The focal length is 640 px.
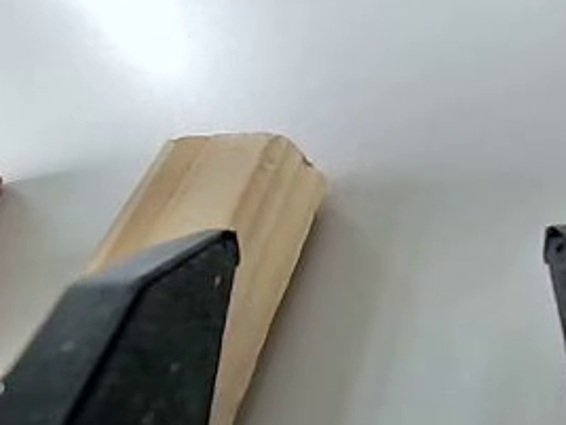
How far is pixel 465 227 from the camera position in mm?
115

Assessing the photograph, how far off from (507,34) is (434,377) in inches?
3.68

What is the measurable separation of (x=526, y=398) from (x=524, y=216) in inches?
1.40

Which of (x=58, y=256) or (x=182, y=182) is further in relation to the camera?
(x=58, y=256)

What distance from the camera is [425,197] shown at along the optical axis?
4.95 inches

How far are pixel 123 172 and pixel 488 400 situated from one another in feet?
0.414

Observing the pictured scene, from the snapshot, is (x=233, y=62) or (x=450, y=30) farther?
(x=233, y=62)

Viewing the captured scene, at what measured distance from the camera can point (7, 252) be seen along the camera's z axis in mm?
183

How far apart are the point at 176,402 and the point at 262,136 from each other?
6.2 centimetres

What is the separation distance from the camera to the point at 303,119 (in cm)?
16.6

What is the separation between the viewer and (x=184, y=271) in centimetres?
8.6

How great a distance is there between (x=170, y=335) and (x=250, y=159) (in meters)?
0.052

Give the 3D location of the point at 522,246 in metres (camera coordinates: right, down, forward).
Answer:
(0.042, 0.006, 0.106)

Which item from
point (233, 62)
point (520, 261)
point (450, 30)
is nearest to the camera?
point (520, 261)

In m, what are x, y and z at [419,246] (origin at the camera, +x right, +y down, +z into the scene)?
(0.025, 0.006, 0.118)

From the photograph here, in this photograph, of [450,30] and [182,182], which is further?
[450,30]

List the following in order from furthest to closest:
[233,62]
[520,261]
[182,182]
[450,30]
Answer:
[233,62], [450,30], [182,182], [520,261]

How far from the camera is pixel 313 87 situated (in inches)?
6.86

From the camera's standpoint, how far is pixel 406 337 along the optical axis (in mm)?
105

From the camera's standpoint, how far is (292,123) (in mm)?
167

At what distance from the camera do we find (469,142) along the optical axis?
0.429 ft

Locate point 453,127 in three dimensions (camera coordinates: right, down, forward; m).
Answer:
(0.037, -0.019, 0.137)
